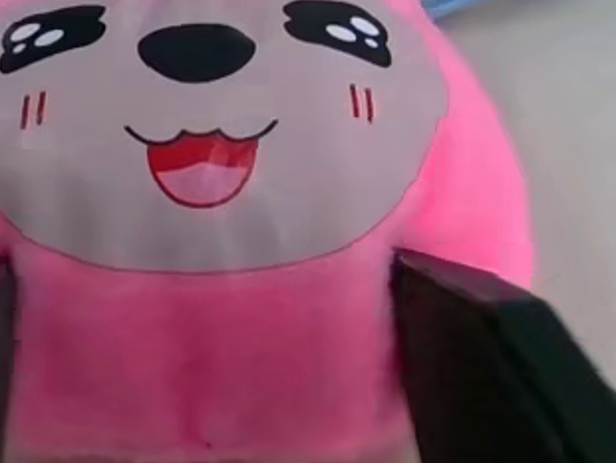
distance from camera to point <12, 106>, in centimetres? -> It's about 9cm away.
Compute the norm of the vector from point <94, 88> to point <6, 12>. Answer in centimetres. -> Around 3cm.
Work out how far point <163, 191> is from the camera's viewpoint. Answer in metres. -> Looks like 0.09m.
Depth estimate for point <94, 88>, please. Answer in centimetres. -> I'd say 10cm.
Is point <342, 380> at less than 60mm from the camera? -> nope
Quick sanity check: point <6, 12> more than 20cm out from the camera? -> nope
